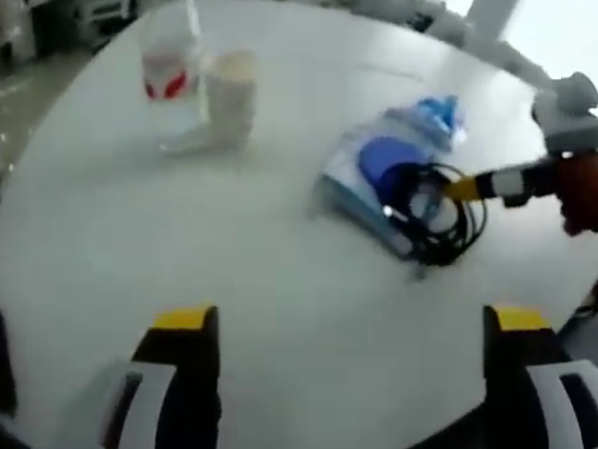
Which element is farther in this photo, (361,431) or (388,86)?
(388,86)

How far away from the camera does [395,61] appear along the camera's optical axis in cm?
54.8

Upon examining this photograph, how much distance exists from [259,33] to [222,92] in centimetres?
41.1

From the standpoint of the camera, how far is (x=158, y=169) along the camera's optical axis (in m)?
0.234

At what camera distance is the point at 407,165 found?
0.271 m

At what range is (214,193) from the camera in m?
0.231

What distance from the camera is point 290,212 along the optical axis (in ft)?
0.769

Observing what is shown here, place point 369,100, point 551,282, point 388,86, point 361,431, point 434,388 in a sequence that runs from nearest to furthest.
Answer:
point 361,431 → point 434,388 → point 551,282 → point 369,100 → point 388,86

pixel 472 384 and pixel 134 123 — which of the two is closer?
pixel 472 384

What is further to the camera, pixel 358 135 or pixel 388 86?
pixel 388 86

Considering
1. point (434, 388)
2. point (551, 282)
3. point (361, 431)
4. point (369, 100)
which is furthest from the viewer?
point (369, 100)

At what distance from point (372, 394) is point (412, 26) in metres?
2.604

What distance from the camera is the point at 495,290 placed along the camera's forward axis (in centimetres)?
21.8

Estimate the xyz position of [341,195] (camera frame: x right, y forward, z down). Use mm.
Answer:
(36, 229, -25)

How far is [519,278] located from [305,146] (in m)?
0.293

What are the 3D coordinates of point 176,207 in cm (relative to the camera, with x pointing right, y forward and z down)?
(-10.6, 21.6, -1.2)

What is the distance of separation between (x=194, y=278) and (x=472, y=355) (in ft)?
0.758

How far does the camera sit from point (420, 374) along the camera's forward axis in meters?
0.167

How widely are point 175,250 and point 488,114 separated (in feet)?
2.301

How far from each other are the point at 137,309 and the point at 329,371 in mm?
140

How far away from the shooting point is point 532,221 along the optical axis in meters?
0.295

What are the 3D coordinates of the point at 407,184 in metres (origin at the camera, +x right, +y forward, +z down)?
(0.110, 0.258, -0.040)

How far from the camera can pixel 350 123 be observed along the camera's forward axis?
1.091 feet
